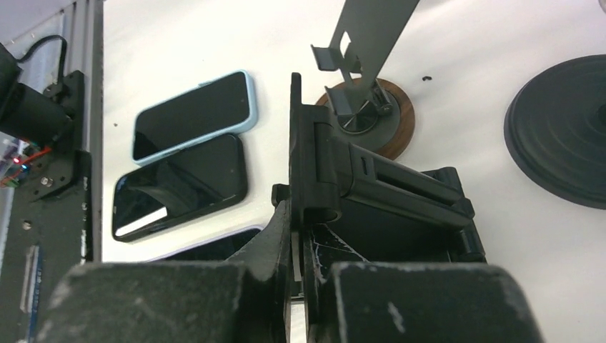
Input: Tell me whether the phone at (x=211, y=111) is left or right of the end effector.
Output: Left.
Input: With 120 mm more along my pointing direction, would I still be short of the phone at (x=211, y=111)? (yes/no)
Output: Yes.
